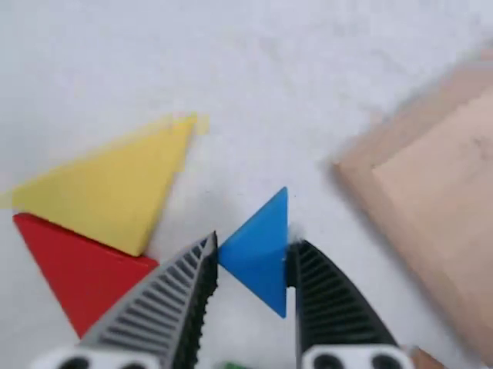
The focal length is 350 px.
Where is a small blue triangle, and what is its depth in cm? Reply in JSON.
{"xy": [252, 254], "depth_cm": 11.5}
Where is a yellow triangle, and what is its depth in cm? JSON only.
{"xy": [106, 196], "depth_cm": 14.9}
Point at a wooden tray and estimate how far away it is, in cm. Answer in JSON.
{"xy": [418, 173], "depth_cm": 14.4}
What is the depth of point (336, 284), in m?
0.098
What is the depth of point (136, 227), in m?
0.151
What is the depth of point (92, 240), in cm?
15.4
